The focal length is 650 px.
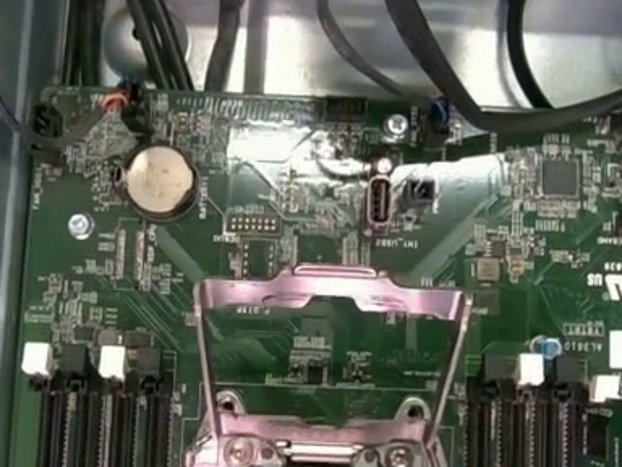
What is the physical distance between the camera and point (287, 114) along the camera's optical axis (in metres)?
0.204

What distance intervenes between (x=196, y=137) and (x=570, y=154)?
4.60 inches

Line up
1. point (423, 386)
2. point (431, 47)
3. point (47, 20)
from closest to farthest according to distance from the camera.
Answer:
point (431, 47)
point (423, 386)
point (47, 20)

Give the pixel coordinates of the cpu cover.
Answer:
[332, 287]

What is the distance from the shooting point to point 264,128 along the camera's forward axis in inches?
8.00

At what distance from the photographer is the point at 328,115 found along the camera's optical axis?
0.202m

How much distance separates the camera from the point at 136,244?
0.195 metres

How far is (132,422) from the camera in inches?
7.17

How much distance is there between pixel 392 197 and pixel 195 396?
8.4 cm

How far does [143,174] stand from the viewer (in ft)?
0.634

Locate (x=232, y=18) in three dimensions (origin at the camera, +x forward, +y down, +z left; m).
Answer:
(0.226, -0.072, 0.026)

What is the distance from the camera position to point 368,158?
0.663 feet

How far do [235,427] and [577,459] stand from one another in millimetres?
99

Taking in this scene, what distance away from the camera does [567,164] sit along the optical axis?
0.663ft

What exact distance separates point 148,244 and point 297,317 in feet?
0.164

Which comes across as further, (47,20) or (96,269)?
(47,20)

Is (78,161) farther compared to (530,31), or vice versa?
(530,31)

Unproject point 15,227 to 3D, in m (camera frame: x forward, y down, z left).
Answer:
(0.192, -0.001, 0.087)
